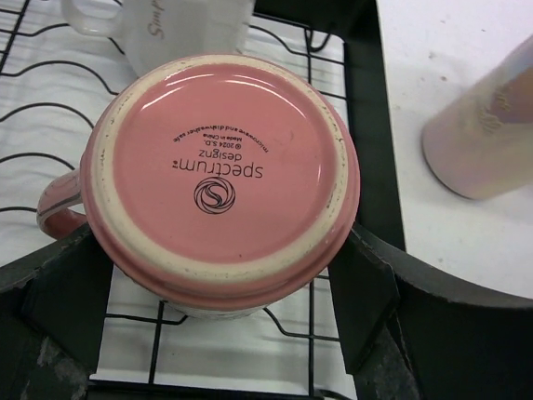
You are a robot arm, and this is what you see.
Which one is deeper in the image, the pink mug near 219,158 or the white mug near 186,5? the white mug
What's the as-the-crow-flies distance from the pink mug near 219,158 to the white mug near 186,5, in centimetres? 11.5 cm
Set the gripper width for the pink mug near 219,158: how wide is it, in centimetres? 8.0 cm
